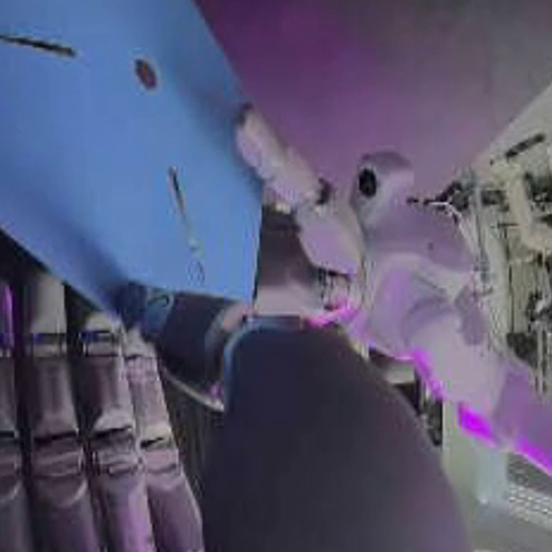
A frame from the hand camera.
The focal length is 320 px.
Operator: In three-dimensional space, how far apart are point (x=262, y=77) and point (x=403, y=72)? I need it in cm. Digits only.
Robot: 17.2
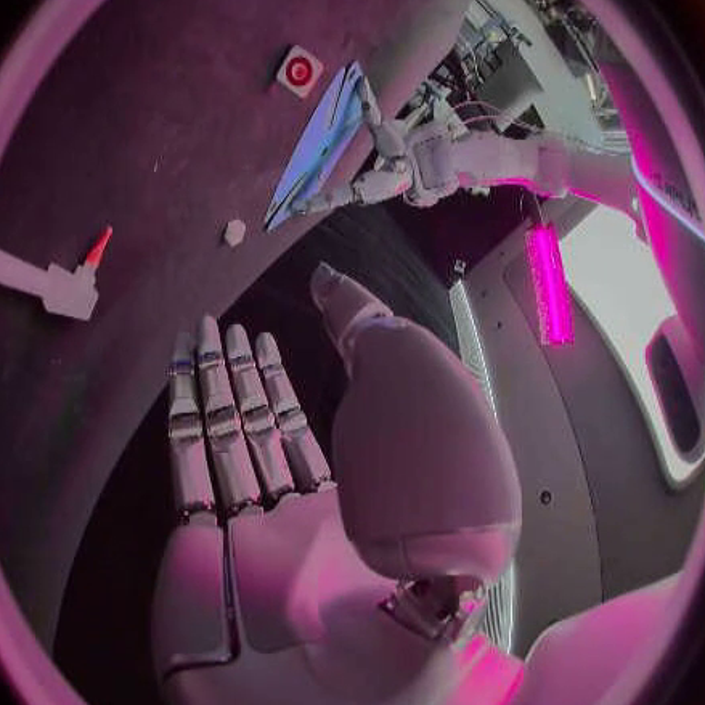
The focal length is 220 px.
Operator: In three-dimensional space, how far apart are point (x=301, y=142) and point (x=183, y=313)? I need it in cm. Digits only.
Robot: 19.9
